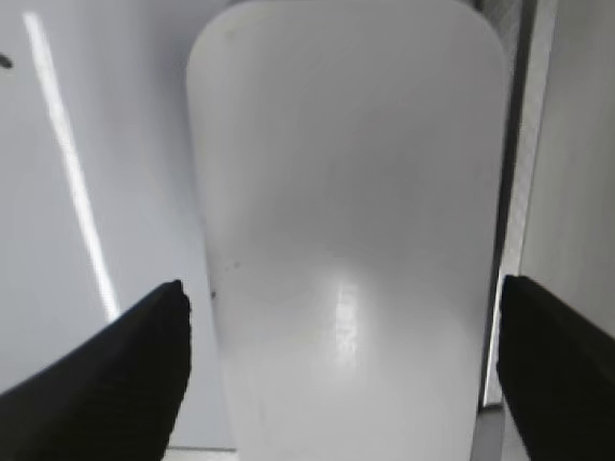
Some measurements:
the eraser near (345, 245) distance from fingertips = 0.02 m.
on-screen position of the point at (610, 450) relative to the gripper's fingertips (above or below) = Below.
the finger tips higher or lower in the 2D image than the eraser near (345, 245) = Lower.
